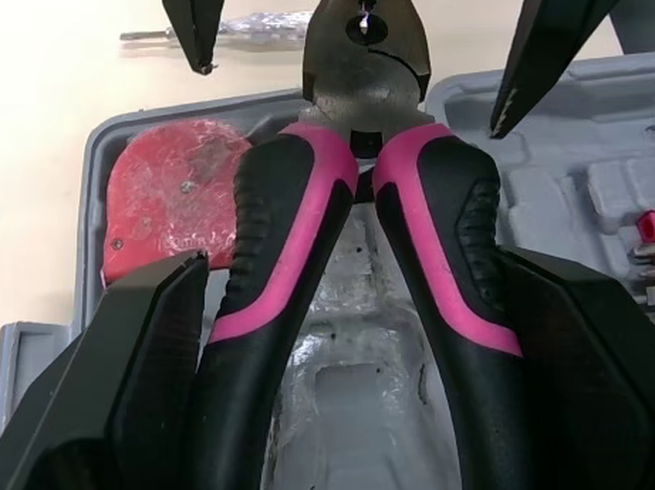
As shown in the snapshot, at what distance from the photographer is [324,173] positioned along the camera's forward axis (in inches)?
3.53

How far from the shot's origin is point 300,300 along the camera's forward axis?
8.2cm

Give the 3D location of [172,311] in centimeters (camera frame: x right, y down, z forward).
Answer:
(-2.0, 0.9, 7.2)

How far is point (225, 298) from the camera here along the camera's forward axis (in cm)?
8.2

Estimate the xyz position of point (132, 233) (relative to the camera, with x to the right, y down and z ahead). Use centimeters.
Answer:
(-6.9, -0.4, 19.3)

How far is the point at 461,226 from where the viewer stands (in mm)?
84

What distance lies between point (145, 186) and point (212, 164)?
0.026 m

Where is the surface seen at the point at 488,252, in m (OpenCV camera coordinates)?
(0.024, 0.001, 0.084)

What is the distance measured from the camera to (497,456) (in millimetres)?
69

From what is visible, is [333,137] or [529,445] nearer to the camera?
[529,445]

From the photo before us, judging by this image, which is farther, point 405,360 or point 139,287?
point 405,360

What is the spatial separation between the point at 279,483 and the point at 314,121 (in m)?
0.119

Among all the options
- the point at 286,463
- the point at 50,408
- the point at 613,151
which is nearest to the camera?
the point at 50,408

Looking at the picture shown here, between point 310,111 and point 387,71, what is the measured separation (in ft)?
0.060

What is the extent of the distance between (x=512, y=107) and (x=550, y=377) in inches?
3.16

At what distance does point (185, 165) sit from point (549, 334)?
156 millimetres

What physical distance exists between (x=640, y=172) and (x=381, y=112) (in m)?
0.128

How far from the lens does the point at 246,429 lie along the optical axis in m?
0.071

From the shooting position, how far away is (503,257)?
0.084m

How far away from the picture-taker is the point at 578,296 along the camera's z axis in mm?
68

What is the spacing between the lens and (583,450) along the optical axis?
0.064 m

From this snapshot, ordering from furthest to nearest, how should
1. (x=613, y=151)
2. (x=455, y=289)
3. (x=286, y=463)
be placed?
(x=613, y=151), (x=286, y=463), (x=455, y=289)

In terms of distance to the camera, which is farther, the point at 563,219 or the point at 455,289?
the point at 563,219
